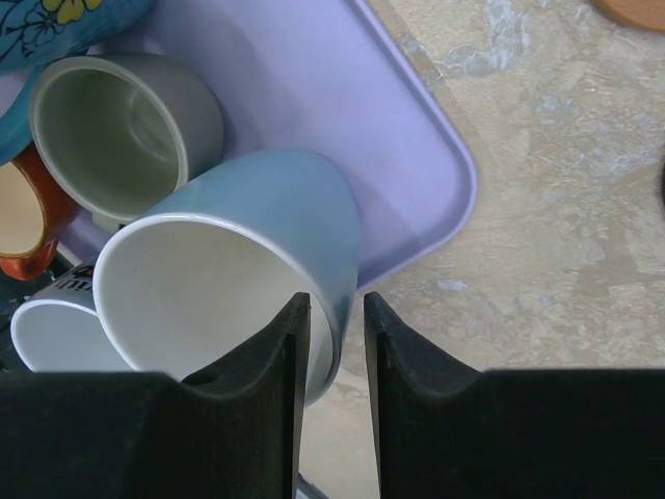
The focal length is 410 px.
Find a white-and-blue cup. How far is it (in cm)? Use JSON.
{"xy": [194, 276], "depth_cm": 17.4}
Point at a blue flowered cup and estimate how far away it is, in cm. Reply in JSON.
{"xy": [43, 31], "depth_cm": 11.5}
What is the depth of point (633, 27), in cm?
15.4
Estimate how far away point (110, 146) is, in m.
0.19
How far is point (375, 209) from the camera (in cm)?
21.2
